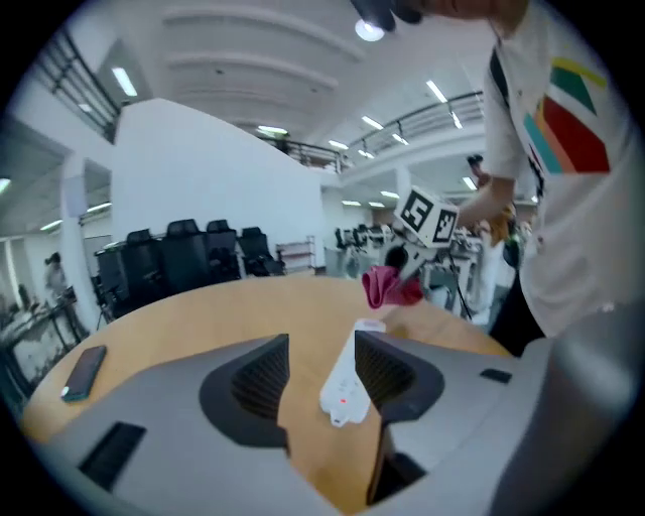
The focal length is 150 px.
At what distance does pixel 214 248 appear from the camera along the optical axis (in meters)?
1.766

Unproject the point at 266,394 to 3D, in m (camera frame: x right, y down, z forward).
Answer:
(-0.036, 0.089, 0.076)

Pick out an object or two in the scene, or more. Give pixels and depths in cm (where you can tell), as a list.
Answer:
- strip [345, 381]: 18.4 cm
- dark phone [83, 373]

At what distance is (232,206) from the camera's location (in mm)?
2207

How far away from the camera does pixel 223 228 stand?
1.899m

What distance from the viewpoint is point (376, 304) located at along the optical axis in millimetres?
272

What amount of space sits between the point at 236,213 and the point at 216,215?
325 mm

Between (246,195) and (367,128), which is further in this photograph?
(367,128)

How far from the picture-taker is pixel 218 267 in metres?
1.517

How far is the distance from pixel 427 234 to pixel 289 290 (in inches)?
18.14

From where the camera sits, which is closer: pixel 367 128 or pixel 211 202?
pixel 211 202

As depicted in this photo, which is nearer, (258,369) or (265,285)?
(258,369)

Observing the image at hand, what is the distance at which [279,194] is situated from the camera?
2.634 m

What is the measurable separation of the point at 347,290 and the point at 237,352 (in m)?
0.465

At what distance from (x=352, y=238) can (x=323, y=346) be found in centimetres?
473.8

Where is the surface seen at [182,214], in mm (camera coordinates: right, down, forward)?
(-2084, -652, 1780)

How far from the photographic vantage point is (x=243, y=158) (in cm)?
217.3

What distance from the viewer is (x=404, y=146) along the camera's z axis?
2.527 m
